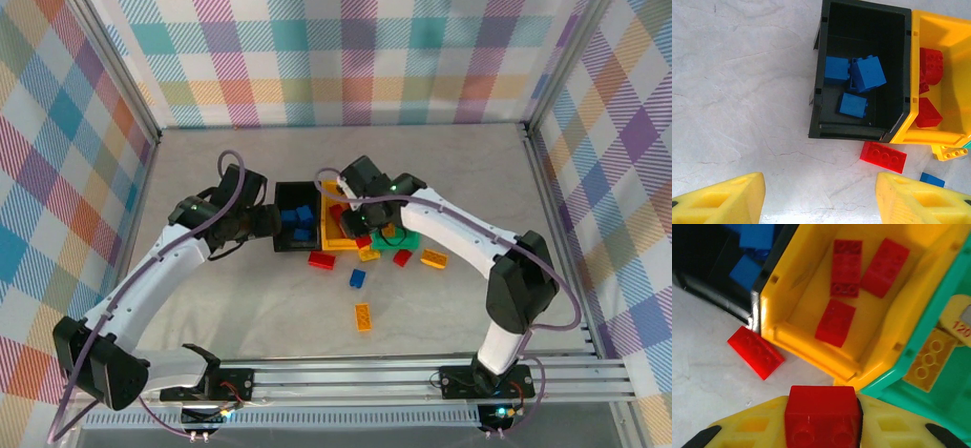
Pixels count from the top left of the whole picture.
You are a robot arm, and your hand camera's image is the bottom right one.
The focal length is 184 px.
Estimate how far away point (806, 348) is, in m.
0.185
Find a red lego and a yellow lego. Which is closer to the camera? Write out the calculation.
Red lego: pixel (823, 410), depth ≈ 7.3 cm
Yellow lego: pixel (926, 361), depth ≈ 19.4 cm
Compare the depths: 7.3 < 19.4
Closer: red lego
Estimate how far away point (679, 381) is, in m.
0.244
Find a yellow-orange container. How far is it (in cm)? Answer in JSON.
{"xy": [812, 350], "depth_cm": 18.4}
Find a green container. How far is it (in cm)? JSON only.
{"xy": [915, 336], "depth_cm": 14.1}
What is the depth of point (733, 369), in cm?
23.7
